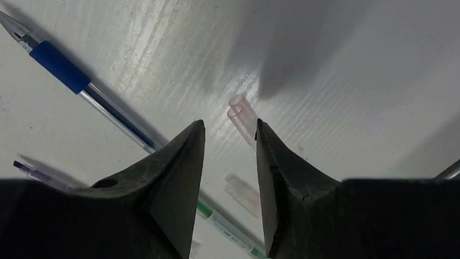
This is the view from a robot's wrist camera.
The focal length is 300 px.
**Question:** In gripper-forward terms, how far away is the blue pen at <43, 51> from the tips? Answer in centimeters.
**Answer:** 2.7 centimeters

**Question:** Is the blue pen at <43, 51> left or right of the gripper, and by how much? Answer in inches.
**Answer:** 3.6 inches to the left

